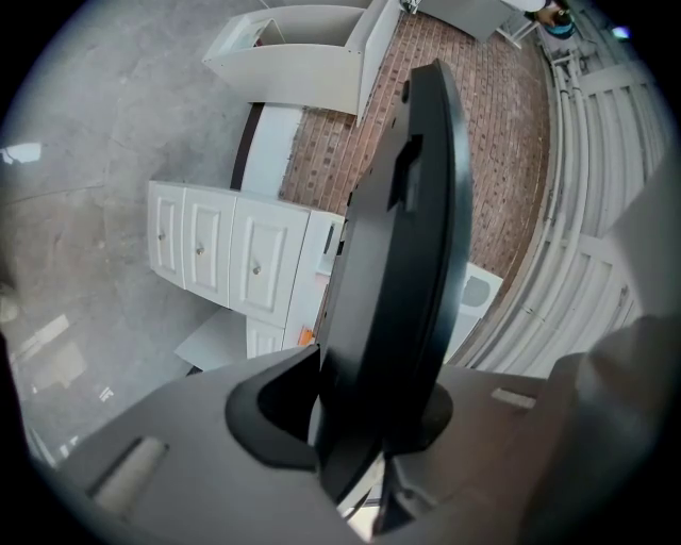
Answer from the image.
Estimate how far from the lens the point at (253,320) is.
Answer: 51.0 cm
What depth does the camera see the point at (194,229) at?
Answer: 41.1 cm
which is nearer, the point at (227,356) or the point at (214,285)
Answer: the point at (214,285)
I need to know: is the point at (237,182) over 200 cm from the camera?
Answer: no
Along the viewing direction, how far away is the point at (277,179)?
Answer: 92.1 cm
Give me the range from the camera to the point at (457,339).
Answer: 101.6 cm
